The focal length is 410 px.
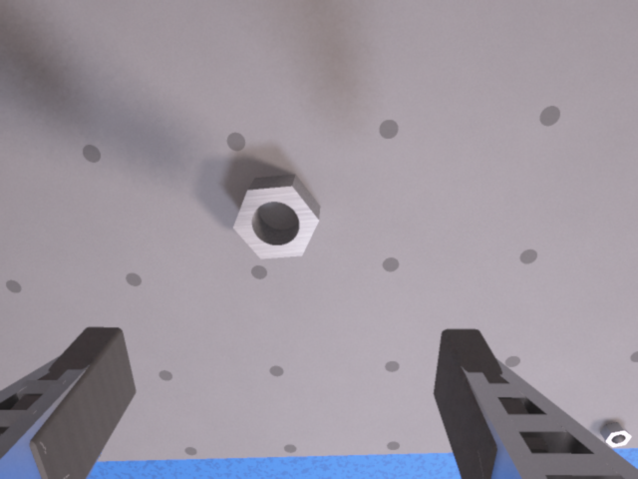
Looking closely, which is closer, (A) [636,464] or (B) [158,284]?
(B) [158,284]

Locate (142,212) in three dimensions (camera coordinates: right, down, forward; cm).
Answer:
(-6.6, -1.0, 15.4)

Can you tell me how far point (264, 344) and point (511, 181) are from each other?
0.119m

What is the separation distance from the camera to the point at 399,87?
13.1 cm

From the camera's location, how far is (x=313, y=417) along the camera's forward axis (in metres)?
0.198

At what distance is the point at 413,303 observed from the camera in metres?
0.167

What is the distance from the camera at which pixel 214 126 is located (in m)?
0.139

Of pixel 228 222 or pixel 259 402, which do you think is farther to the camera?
pixel 259 402

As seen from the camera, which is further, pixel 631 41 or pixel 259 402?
pixel 259 402

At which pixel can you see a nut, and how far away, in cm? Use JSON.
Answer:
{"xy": [272, 237], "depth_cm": 14.8}

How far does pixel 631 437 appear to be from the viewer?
196mm

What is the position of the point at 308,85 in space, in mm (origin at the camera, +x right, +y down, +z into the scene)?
(-3, -50, 132)

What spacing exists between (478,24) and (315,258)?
3.72 inches

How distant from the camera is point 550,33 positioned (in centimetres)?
12.3

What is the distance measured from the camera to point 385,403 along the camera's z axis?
193 millimetres

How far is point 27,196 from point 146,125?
56 millimetres

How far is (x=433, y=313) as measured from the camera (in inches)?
6.66

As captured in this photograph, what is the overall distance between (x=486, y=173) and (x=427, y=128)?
27 millimetres
